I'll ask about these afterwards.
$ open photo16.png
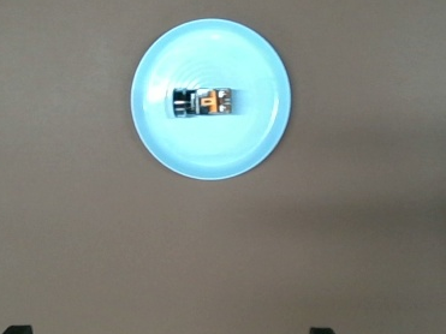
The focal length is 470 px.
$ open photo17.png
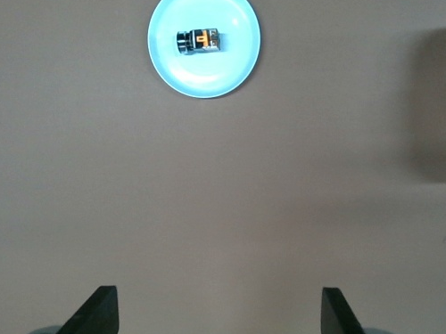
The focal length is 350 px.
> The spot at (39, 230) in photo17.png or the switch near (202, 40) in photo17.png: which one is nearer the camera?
the switch near (202, 40) in photo17.png
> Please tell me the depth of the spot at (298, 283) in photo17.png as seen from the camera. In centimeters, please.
about 63.5 centimeters
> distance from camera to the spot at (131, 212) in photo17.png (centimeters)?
about 64.8 centimeters
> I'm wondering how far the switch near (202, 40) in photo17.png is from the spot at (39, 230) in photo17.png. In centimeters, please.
about 46.8 centimeters
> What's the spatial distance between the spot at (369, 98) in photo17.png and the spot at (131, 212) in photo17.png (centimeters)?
about 46.8 centimeters
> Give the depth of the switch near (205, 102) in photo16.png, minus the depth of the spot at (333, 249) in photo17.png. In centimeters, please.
-8.4 centimeters
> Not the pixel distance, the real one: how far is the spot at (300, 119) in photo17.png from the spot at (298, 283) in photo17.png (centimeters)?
about 30.3 centimeters
